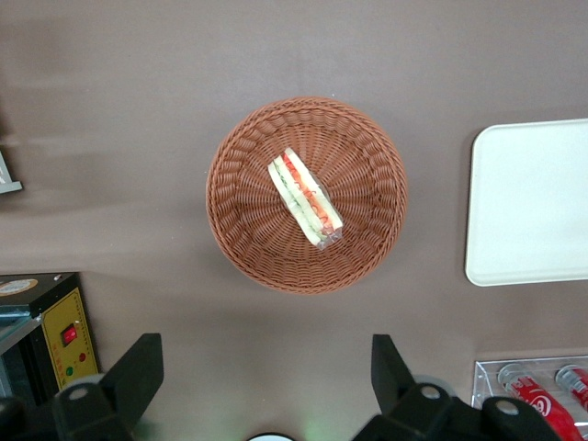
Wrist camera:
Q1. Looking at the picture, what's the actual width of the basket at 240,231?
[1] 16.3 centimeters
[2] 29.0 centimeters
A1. [2] 29.0 centimeters

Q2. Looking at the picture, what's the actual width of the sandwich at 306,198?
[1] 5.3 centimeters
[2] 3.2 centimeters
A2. [1] 5.3 centimeters

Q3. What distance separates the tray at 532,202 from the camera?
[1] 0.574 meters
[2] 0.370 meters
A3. [1] 0.574 meters

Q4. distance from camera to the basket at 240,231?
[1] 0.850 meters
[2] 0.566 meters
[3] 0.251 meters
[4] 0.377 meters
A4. [2] 0.566 meters

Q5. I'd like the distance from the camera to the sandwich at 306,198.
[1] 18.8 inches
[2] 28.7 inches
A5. [1] 18.8 inches

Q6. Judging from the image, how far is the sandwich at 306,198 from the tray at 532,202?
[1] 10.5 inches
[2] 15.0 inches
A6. [2] 15.0 inches

